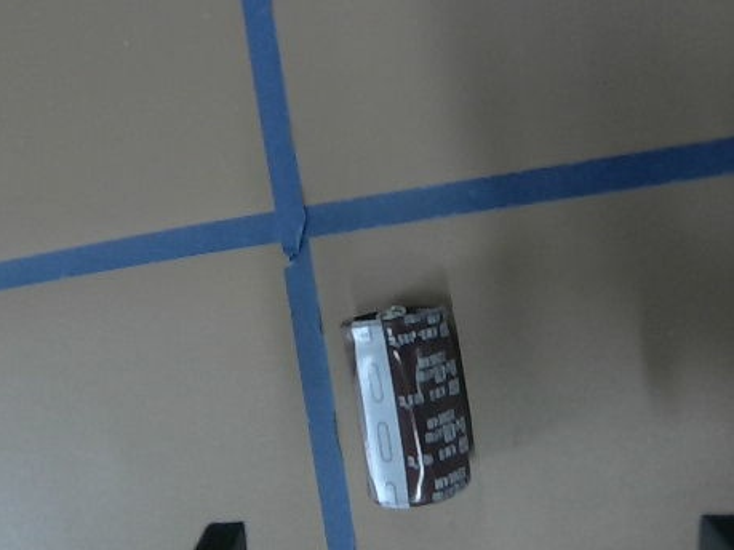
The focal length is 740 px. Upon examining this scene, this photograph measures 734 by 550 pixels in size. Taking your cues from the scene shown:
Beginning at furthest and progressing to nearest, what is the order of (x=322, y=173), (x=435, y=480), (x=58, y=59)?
(x=58, y=59)
(x=322, y=173)
(x=435, y=480)

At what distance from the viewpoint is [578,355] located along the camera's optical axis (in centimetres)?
21.0

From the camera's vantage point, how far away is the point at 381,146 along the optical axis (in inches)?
8.75

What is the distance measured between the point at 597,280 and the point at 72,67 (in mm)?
183

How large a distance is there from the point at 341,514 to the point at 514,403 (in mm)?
67

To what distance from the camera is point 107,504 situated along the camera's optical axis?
0.263 m

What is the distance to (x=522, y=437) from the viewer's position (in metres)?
0.217

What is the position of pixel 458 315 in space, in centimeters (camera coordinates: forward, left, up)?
(22.0, -2.7, -1.2)

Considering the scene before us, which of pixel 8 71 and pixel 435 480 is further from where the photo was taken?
pixel 8 71

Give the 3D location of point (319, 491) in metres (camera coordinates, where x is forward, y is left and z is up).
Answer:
(0.238, 0.015, -0.069)

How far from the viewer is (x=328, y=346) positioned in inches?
9.18

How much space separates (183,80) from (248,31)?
0.027m

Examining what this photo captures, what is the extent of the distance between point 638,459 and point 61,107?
215mm

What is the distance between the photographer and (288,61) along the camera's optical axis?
22.9cm

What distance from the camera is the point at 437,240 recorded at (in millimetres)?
220

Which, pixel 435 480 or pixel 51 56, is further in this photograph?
pixel 51 56

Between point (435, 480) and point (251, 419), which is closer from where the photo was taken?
point (435, 480)

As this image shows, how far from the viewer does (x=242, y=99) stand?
0.769 ft

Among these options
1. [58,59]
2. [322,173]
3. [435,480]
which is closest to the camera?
[435,480]

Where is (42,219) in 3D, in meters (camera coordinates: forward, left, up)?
(0.260, 0.111, 0.019)

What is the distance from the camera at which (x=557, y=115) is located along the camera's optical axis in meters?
0.206

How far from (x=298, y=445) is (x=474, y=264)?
82 mm

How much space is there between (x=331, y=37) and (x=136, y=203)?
0.278ft
